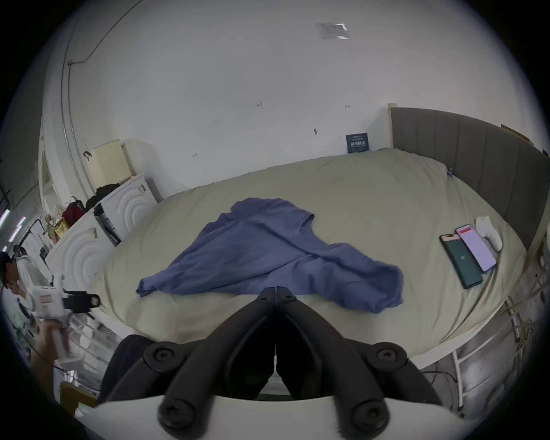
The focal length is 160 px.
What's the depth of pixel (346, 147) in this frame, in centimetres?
about 106.7 centimetres
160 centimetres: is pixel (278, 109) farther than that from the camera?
no
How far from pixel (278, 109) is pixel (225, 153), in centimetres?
about 52.8 centimetres
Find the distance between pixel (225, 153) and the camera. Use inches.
about 46.4 inches
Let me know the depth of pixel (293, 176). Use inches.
about 33.6 inches
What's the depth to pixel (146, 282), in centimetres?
about 39.0 centimetres
